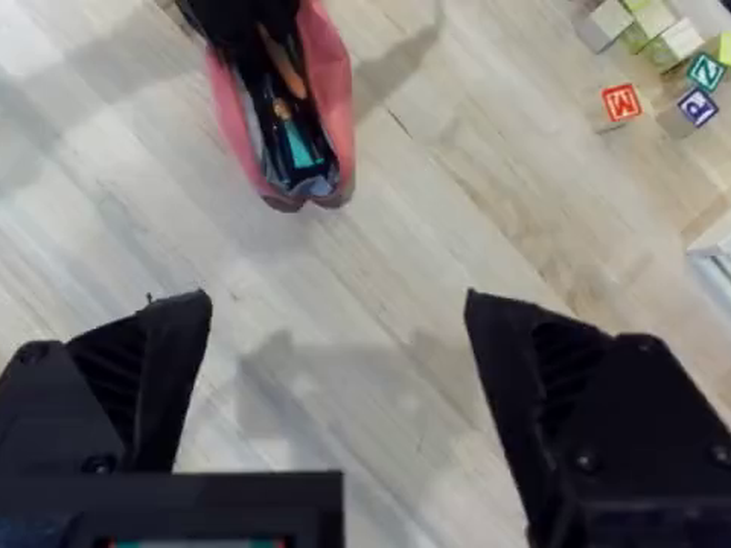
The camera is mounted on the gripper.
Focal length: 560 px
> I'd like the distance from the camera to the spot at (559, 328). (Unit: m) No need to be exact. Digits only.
0.15
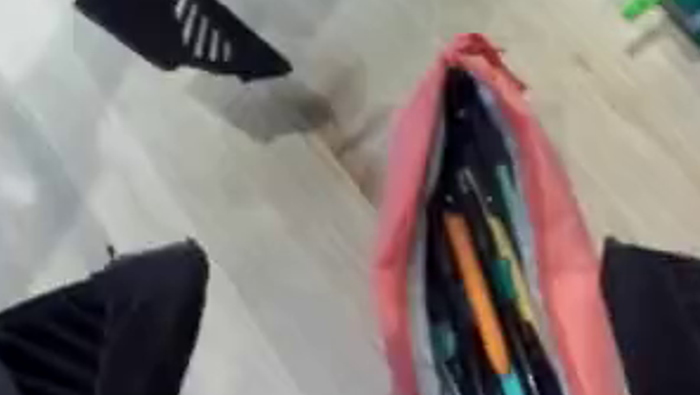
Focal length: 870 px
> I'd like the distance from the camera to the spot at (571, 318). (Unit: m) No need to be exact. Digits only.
0.38
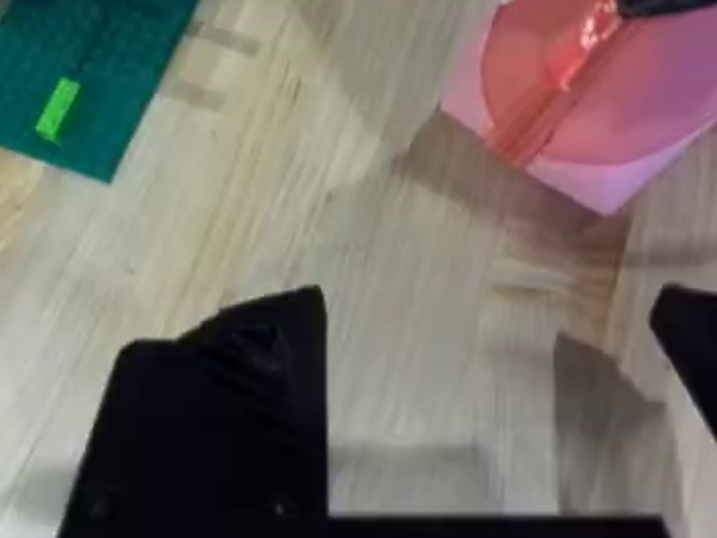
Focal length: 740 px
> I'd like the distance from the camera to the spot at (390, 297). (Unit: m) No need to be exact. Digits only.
0.28
